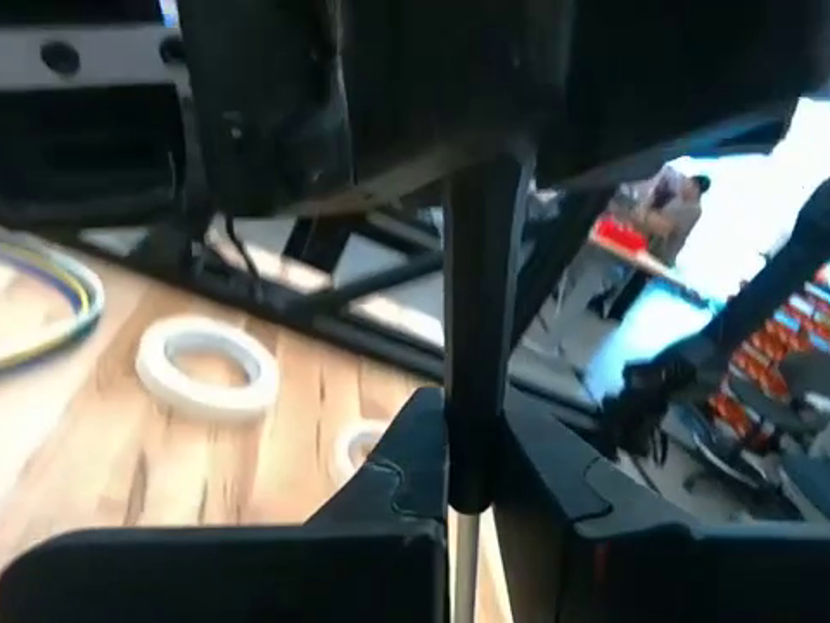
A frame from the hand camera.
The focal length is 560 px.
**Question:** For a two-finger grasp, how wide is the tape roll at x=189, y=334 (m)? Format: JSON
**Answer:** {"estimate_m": 0.113}

